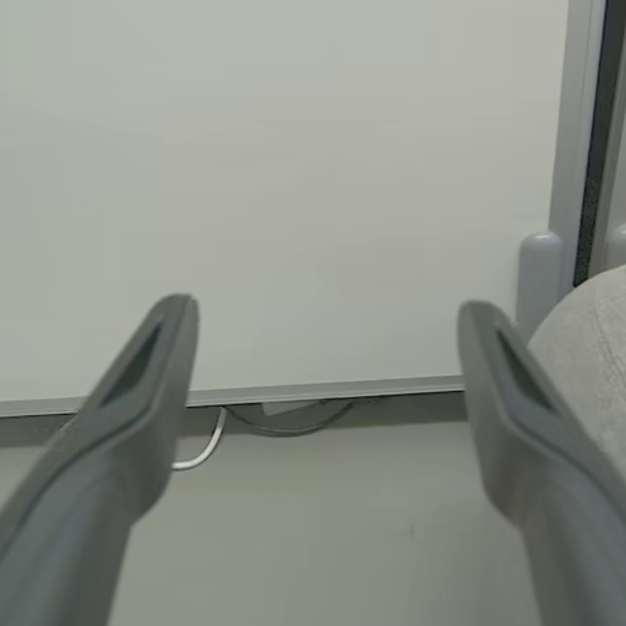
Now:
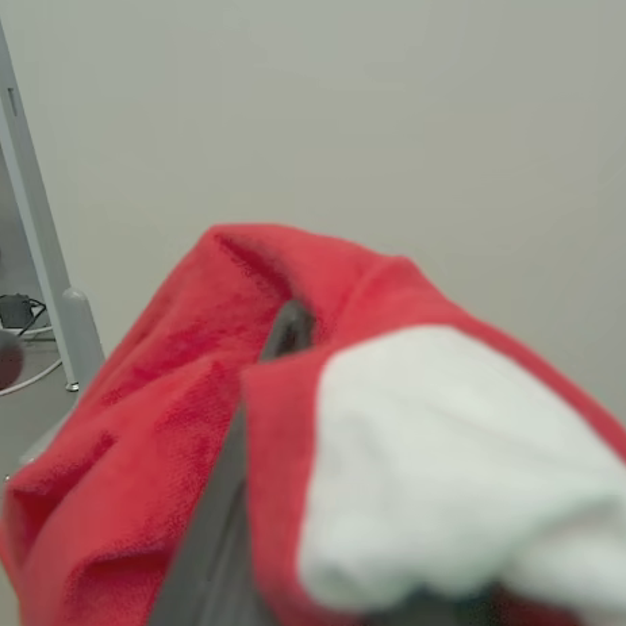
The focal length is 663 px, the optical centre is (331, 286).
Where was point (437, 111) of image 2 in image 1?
out of view
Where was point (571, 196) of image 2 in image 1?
[148, 84]
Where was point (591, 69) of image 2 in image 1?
out of view
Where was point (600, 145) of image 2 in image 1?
[163, 24]
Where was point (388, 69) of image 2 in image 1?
out of view
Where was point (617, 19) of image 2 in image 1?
out of view
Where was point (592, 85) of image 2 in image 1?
out of view
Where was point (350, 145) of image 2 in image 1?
out of view
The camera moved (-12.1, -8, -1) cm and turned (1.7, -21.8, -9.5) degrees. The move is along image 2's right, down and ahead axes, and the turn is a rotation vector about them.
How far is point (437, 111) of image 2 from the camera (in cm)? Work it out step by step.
Match in image 1: out of view, so can't triangulate
Depth ≈ 60.1 cm
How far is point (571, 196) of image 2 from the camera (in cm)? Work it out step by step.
Match in image 1: (148, 84)
Lens distortion: small
Without the rotation = (148, 84) rotated by (-1.7, 21.8, 9.5) degrees = (437, 104)
Disparity in x = 437 − 571 = -134 px
Pixels from centre = 437 − 331 = 106 px
Depth = (focal length × move right − pixels from centre × move ahead) ÷ disparity = (663 × (-12.1) − 106 × (-1)) ÷ (-134) = (-8022.3 − (-106)) ÷ (-134) = -7916.3 ÷ (-134) = 59.1 cm
